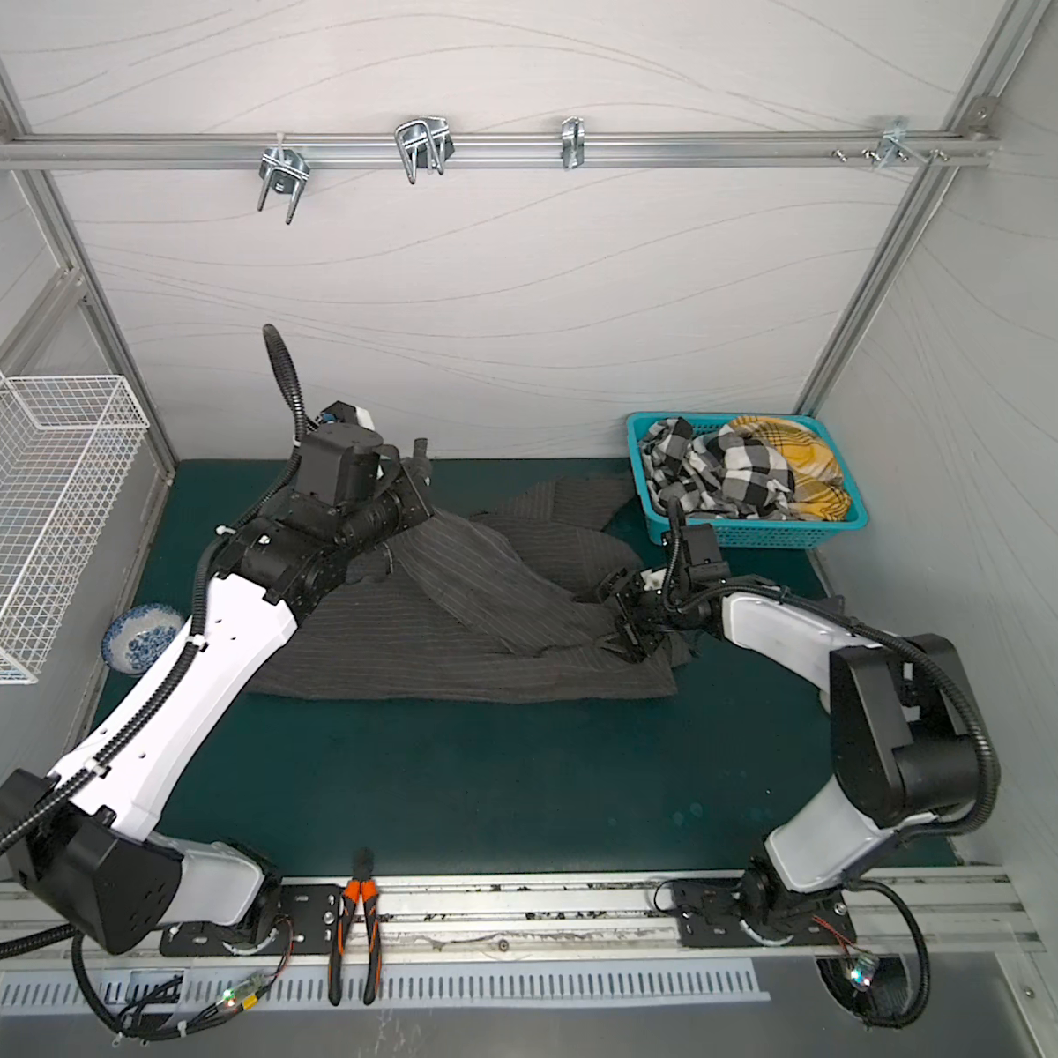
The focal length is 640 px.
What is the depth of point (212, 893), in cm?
57.2
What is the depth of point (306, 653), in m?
0.965
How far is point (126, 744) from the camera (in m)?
0.416
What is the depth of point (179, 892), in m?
0.470
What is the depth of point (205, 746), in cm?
46.7
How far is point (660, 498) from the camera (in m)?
1.108
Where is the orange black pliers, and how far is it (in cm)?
(362, 890), 76.1 cm
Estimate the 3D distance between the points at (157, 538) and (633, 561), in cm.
82.1
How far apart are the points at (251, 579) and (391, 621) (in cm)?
53.2
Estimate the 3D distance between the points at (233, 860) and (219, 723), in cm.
23.5
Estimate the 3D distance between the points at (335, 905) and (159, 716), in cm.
46.1
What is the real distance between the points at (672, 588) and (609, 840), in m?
0.332
